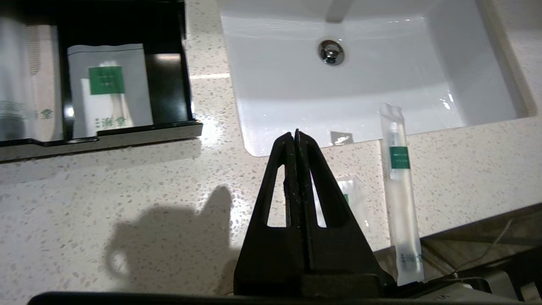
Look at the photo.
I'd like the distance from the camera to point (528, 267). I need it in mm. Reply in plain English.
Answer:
Point (528, 267) sits 523 mm from the camera.
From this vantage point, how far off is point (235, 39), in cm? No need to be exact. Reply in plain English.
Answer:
Point (235, 39) sits 49 cm from the camera.
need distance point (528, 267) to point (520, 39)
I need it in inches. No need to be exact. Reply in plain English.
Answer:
As the crow flies, point (528, 267) to point (520, 39) is 17 in.
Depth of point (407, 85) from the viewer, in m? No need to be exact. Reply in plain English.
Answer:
The distance between the lens and point (407, 85) is 0.58 m.
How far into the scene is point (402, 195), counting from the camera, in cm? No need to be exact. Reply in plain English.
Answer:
Relative to the camera, point (402, 195) sits at a depth of 34 cm.
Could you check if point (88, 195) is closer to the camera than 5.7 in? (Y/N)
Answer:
N
